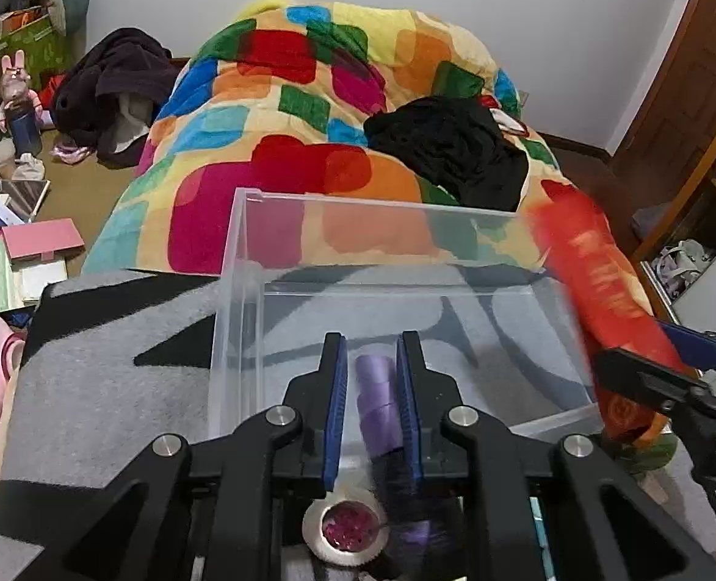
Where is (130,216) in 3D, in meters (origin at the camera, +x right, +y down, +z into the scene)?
(-0.280, -0.082, 0.391)

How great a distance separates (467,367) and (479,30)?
1.774 meters

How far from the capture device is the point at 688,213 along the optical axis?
1039 millimetres

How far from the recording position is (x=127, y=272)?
25.0 cm

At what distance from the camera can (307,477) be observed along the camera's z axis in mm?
69

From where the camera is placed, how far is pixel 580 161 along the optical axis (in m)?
1.946

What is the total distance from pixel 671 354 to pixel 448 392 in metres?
0.139

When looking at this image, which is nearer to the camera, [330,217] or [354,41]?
[330,217]

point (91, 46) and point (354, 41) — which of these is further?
point (91, 46)

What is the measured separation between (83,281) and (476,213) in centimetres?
29.4

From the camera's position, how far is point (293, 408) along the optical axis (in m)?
0.084

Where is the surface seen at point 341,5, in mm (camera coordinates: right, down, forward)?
(-46, -647, 676)

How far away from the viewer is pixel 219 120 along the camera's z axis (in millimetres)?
527

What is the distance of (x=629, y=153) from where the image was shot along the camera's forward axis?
5.877 ft

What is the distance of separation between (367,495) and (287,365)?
97 millimetres

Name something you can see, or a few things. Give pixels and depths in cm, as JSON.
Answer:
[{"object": "grey blanket", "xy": [119, 380], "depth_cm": 18.2}]

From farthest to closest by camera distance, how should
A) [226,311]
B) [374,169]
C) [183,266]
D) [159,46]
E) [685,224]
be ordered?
[685,224] > [159,46] > [374,169] > [183,266] > [226,311]

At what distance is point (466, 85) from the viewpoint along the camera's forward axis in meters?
0.763
